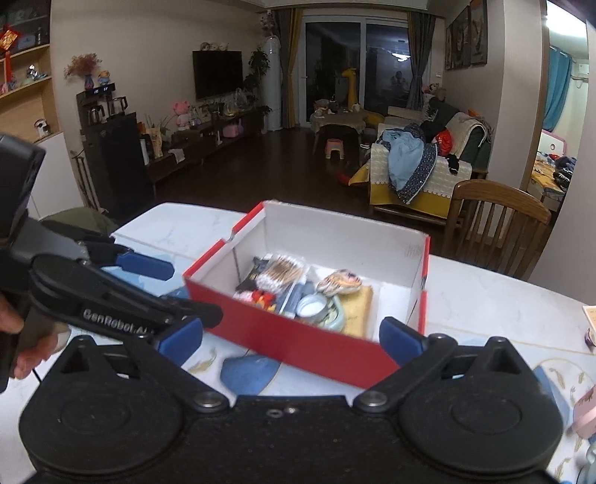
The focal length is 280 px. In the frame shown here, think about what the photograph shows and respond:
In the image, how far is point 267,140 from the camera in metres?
3.94

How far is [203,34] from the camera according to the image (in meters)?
2.61

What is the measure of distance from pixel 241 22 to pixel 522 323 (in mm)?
4750

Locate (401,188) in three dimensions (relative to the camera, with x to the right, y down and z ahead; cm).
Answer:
(69.1, -42.2, 163.1)

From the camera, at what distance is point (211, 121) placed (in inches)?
128.10

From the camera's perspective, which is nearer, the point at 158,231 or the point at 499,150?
the point at 158,231

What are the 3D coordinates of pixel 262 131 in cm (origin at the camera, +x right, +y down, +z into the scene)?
(-50.6, -205.8, 432.3)

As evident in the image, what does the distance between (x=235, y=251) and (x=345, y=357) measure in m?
0.23

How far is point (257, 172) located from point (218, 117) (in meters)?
1.26

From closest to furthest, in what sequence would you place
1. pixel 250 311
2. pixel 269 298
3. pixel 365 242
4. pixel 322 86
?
1. pixel 250 311
2. pixel 269 298
3. pixel 365 242
4. pixel 322 86

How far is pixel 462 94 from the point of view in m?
2.14

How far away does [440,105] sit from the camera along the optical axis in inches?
101.48

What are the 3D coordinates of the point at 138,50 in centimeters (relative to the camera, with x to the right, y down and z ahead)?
(-156.9, -208.5, 192.0)

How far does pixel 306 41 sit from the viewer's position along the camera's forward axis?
3706 mm

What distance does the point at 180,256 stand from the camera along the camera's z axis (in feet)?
1.73

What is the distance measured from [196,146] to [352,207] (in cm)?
196.6

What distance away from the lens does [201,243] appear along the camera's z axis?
0.56 m

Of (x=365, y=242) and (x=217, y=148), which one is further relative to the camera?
(x=217, y=148)

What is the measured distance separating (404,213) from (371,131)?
8.579 ft

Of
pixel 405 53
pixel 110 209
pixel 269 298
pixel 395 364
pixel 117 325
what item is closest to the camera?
pixel 117 325

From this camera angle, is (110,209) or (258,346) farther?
(110,209)

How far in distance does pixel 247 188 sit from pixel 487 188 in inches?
83.35

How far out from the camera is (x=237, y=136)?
3.65m
